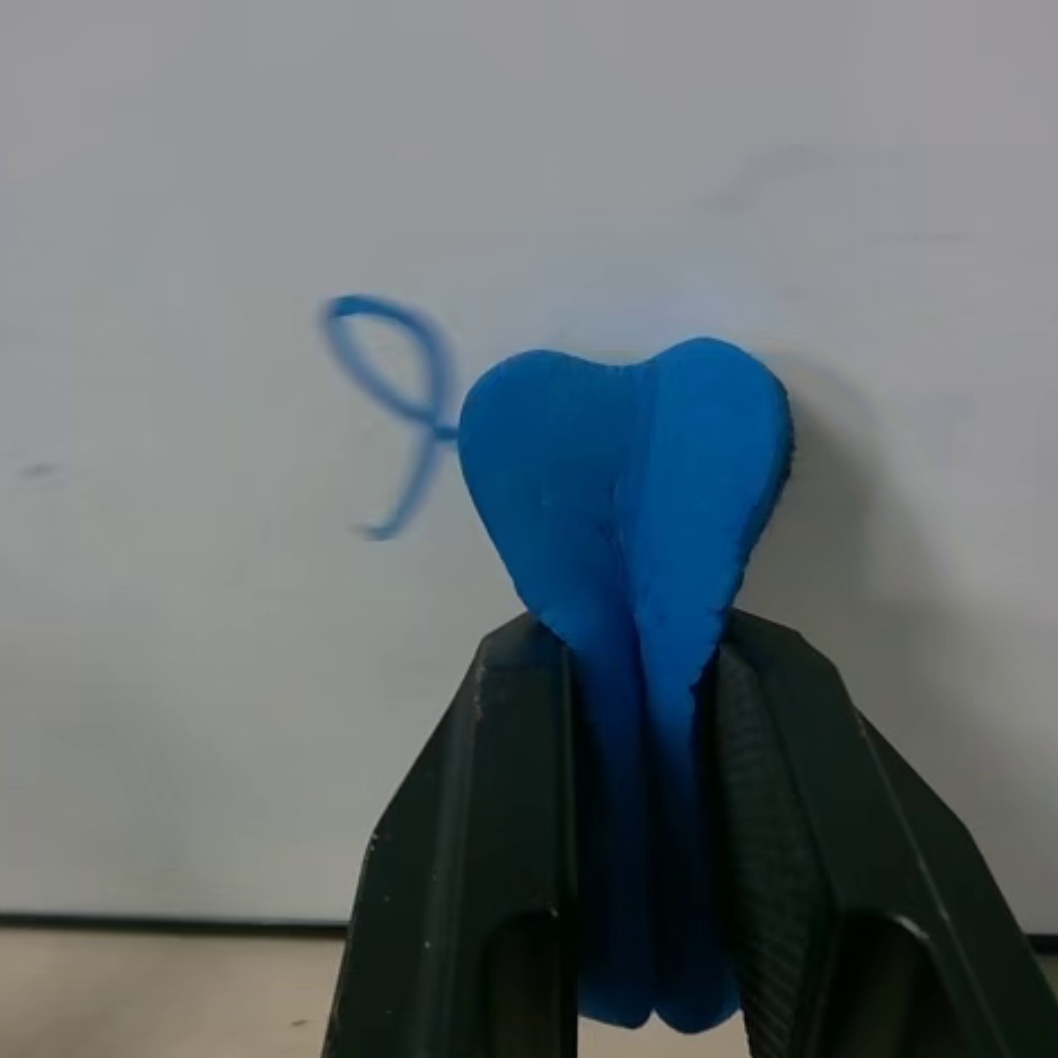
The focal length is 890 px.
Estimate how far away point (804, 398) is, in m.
0.100
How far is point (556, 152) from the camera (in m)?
0.091
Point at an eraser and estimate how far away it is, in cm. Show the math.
Location: (630, 488)
Edges: (626, 366), (626, 1027)
Apparent size = 1027 - 366 = 661 px
Actual size ≈ 6.3 cm
Depth = focal length * actual size / apparent size = 890 * 6.3 / 661 = 8.5 cm
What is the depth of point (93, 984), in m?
0.155
